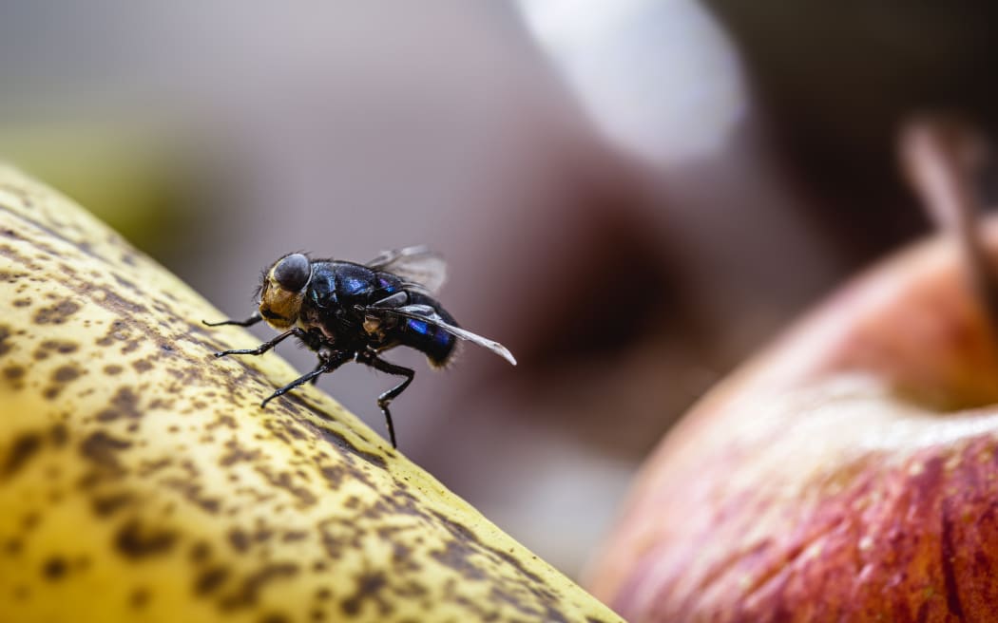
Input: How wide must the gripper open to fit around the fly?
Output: 0.9 centimetres
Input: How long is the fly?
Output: 1.4 centimetres
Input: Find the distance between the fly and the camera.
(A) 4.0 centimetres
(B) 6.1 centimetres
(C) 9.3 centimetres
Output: B
